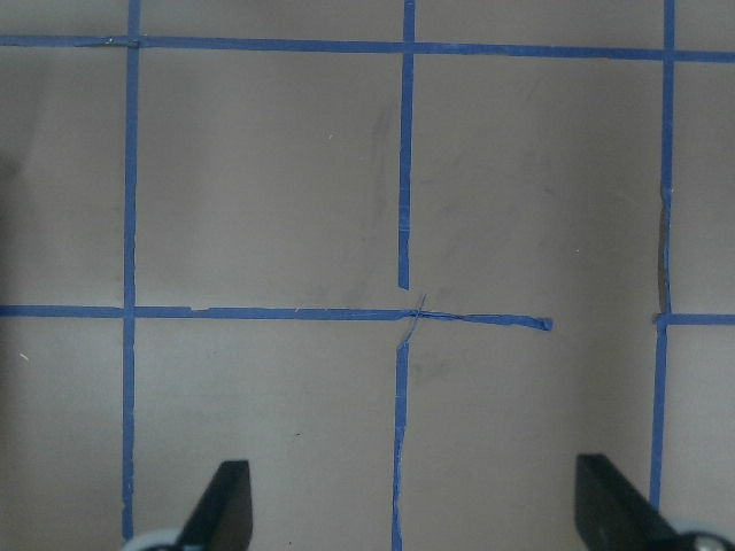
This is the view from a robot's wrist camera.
Guess how far the point at (x=20, y=189) is from the lens. Report lengths in mm. Format: JSON
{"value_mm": 464}
From the camera's point of view, which is nearer: the point at (x=606, y=518) or the point at (x=407, y=419)? Format: JSON
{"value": "point at (x=606, y=518)"}
Tell me how far it is between the point at (x=171, y=90) and the point at (x=679, y=239). Report lengths in mm. Format: JSON
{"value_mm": 473}
What distance is the point at (x=577, y=277) from the camera at? Report lengths in mm. Format: JSON
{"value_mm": 481}
Using depth, how far is the point at (x=606, y=518) from the point at (x=577, y=277)? Report lengths in mm. Format: JSON
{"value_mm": 383}
need distance the point at (x=20, y=189) to the point at (x=407, y=419)
Report lengths in mm. Format: JSON
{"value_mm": 396}
Report the depth value at the point at (x=171, y=90). Report lengths in mm. Format: JSON
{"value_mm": 467}
